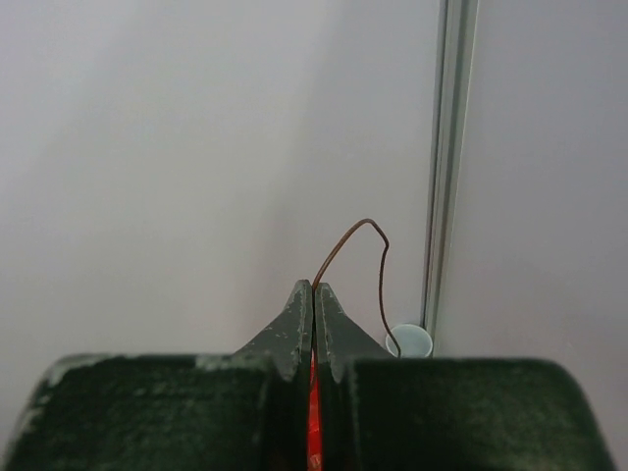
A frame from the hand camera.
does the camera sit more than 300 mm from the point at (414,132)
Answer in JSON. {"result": true}
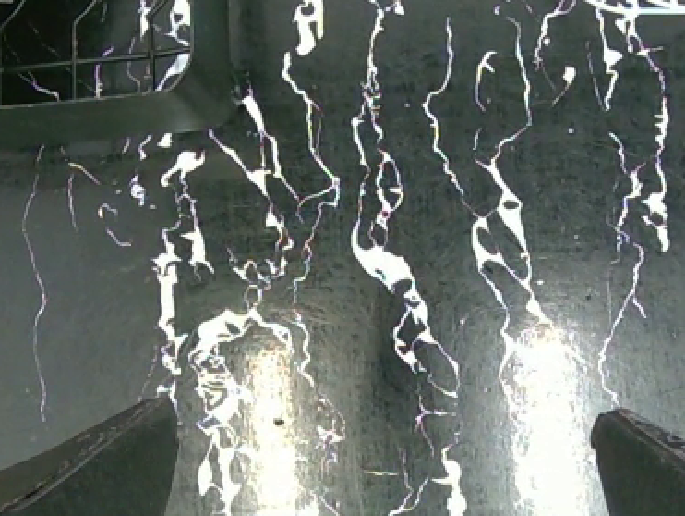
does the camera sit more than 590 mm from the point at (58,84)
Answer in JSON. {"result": false}
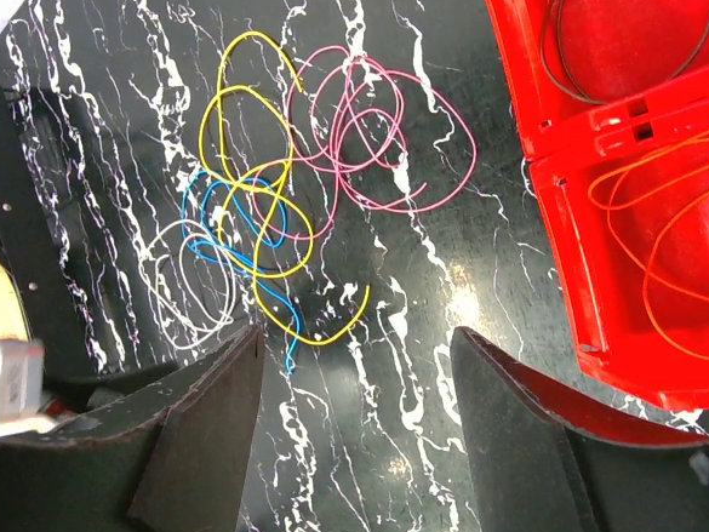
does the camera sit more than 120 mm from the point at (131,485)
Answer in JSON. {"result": false}
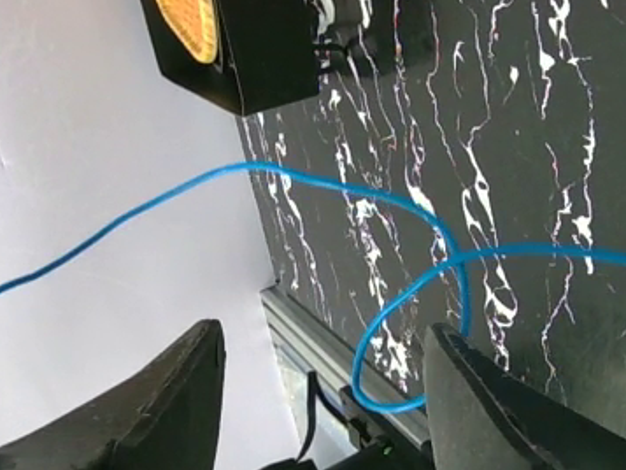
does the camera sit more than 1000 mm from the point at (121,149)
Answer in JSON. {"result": false}
